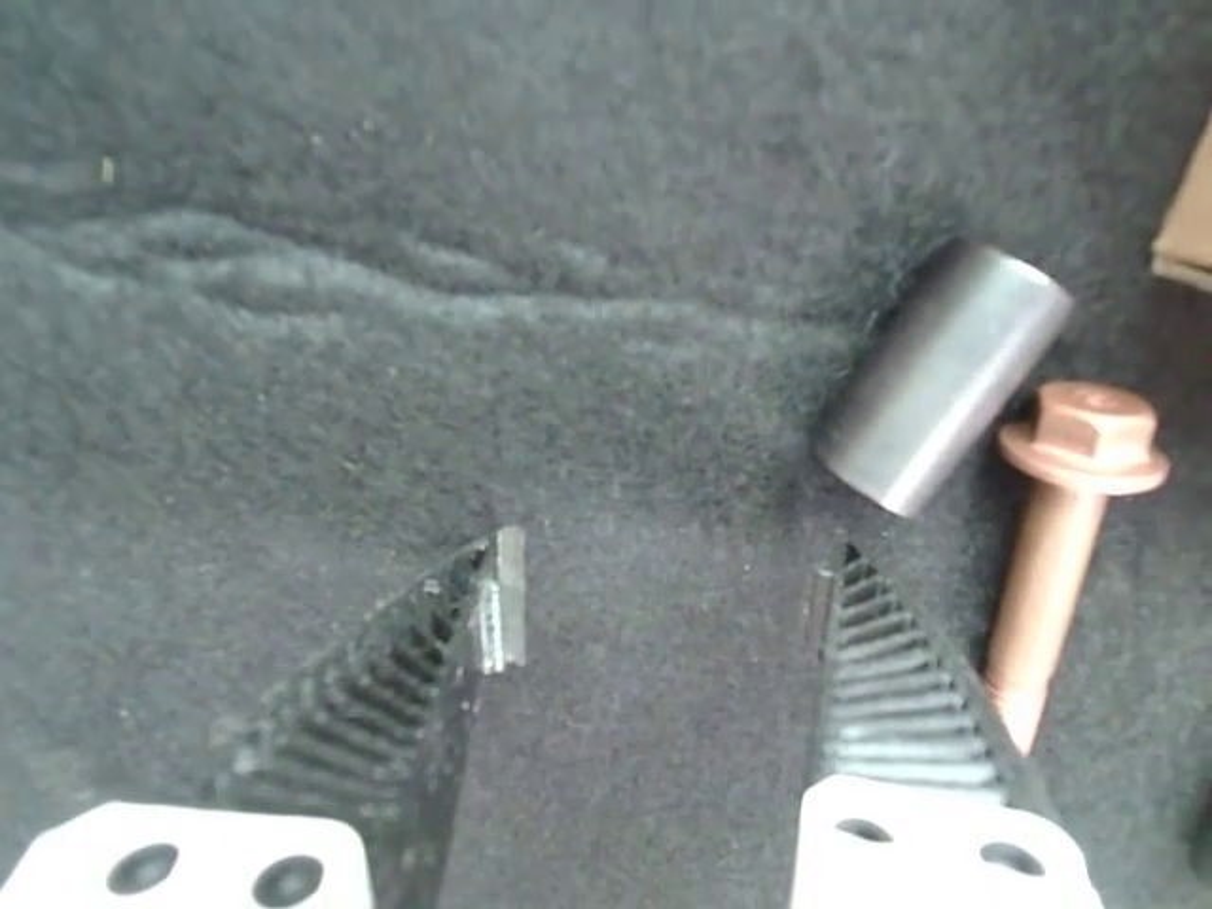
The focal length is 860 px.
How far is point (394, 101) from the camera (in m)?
0.118
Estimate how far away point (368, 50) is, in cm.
11.6
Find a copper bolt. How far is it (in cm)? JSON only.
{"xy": [1061, 514], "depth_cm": 13.1}
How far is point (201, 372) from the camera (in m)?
0.130
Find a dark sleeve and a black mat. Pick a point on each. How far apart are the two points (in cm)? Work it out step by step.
Dark sleeve: pixel (942, 402), depth: about 11.9 cm
Black mat: pixel (381, 285), depth: about 12.7 cm
Offset across the image: about 8.1 cm
Depth offset = 12.7 - 11.9 = 0.8 cm
Total distance = sqrt(offset across the image^2 + depth offset^2) = sqrt(8.1^2 + 0.8^2) = 8.1 cm
